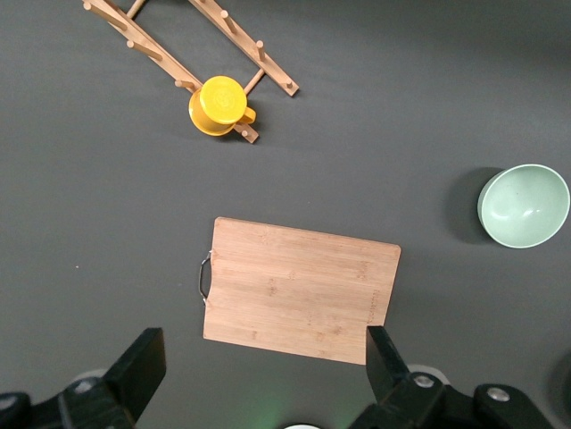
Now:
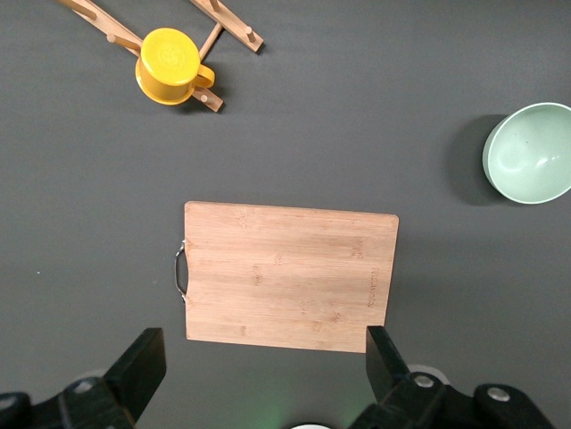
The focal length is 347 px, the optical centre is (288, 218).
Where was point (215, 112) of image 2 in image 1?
[250, 143]
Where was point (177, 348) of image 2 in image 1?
[192, 345]
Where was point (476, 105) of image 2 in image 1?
[476, 158]
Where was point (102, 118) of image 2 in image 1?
[150, 138]
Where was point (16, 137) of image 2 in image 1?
[74, 147]
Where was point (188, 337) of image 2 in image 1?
[204, 336]
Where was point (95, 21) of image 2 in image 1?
[160, 62]
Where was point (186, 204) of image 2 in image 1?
[217, 219]
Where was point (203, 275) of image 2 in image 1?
[224, 283]
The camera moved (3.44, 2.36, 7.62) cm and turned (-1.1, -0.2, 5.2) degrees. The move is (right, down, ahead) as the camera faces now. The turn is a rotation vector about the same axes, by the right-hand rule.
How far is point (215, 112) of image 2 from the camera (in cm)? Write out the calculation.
Same point in image 1: (250, 143)
Lens distortion: small
With the camera's turn undone = (250, 143) rotated by (1.1, 0.2, -5.2) degrees = (244, 140)
Parallax in x = 244 − 215 = 29 px
Pixels from centre = 244 − 288 = -44 px
Depth = (focal length × move right − pixels from centre × move ahead) / parallax = (347 × 3.44 − (-44) × 7.62) / 29 = (1193.68 − (-335.28)) / 29 = 1528.96 / 29 = 52.7 cm
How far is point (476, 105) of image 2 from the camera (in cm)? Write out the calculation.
Same point in image 1: (476, 158)
Lens distortion: small
With the camera's turn undone = (476, 158) rotated by (1.1, 0.2, -5.2) degrees = (472, 134)
Parallax in y = 134 − 105 = 29 px
Pixels from centre = 134 − 218 = -84 px
Depth = (focal length × move down − pixels from centre × move ahead) / parallax = (347 × 2.36 − (-84) × 7.62) / 29 = (818.92 − (-640.08)) / 29 = 1459 / 29 = 50.3 cm
